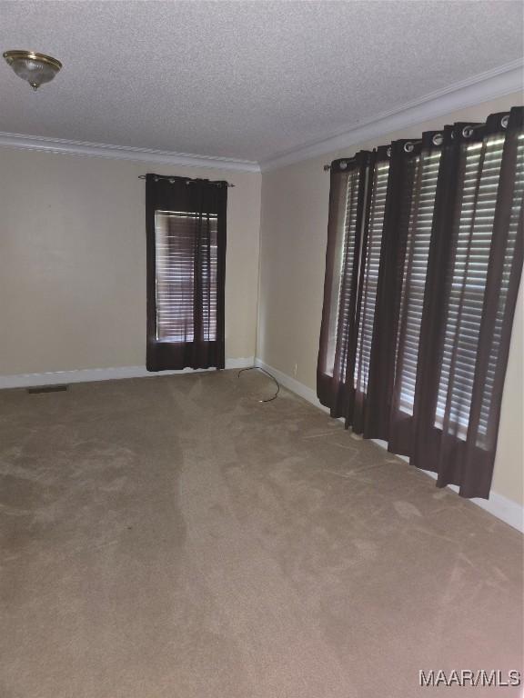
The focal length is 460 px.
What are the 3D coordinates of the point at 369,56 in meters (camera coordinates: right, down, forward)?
(0.54, -1.48, 2.31)

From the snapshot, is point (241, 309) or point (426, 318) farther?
point (241, 309)

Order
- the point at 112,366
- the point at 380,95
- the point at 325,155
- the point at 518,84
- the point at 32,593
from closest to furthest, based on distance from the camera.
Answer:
the point at 32,593
the point at 518,84
the point at 380,95
the point at 325,155
the point at 112,366

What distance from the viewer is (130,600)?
1.97 meters

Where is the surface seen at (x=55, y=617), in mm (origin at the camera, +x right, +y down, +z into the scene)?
(-844, 1097, 1867)

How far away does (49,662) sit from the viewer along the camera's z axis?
65.9 inches

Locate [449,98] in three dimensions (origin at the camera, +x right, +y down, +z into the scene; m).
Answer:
(1.14, -1.52, 2.77)

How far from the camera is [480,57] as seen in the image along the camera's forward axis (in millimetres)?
2283

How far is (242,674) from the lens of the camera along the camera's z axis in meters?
1.66

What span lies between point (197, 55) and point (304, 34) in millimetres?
592

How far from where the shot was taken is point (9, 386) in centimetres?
462

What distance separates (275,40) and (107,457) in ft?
8.98

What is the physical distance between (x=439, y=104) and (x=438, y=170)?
400 millimetres

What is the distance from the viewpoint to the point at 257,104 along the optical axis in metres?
3.07

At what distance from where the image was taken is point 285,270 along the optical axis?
15.8 feet

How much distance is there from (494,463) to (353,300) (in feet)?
5.03

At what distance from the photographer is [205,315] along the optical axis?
5117 mm

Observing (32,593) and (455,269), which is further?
(455,269)

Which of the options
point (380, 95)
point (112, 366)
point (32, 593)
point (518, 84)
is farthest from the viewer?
point (112, 366)

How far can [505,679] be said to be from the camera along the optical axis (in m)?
1.68

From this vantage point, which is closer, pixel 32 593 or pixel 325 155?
pixel 32 593

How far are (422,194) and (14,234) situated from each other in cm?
370

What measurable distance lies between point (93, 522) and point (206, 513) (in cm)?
62
